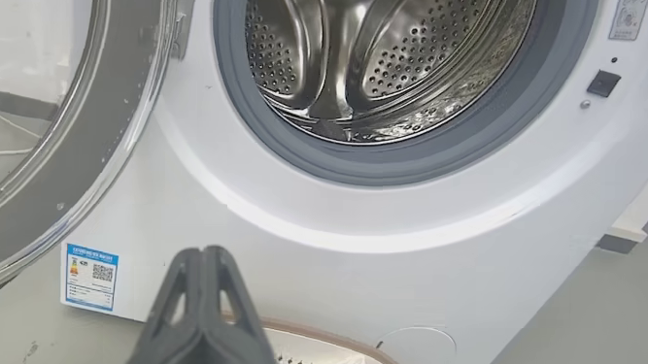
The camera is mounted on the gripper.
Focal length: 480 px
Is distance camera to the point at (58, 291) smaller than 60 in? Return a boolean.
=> true
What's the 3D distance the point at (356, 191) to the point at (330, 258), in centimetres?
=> approximately 8.9 cm
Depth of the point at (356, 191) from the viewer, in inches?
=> approximately 22.0 in
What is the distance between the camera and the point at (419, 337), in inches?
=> approximately 26.2 in
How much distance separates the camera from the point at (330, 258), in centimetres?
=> approximately 58.3 cm
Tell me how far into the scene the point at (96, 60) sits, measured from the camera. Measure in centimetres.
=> approximately 31.3 cm
